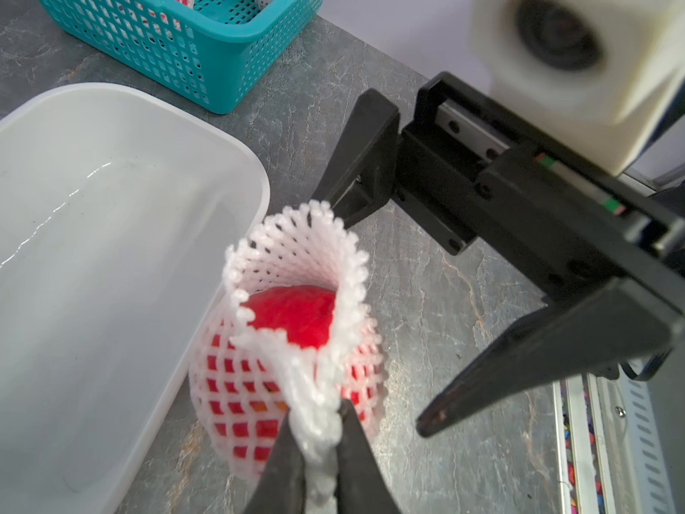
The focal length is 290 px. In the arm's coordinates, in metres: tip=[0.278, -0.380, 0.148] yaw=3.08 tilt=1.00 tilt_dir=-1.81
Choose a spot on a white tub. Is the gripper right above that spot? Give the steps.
White tub: at (34, 267)
Going straight down, the gripper lands at: (315, 416)
Gap right in the picture ≈ -0.171 m
Gap up in the picture ≈ 0.089 m
Picture right, in the arm's axes = (cos(yaw), sin(yaw)) = (cos(3.08), sin(3.08)) = (-0.998, 0.062)
Picture up, in the arm's axes = (-sin(yaw), cos(yaw)) = (-0.062, -0.998)
Move = gap right × picture right + gap up × picture up = -0.171 × (-0.998, 0.062) + 0.089 × (-0.062, -0.998) = (0.165, -0.099) m
Target = tip + move = (0.278, -0.380) + (0.165, -0.099) = (0.443, -0.479) m
Distance to move = √(0.165² + (-0.099)²) = 0.192 m
Lined up (within 0.02 m)? 0.192 ≥ 0.02, so no
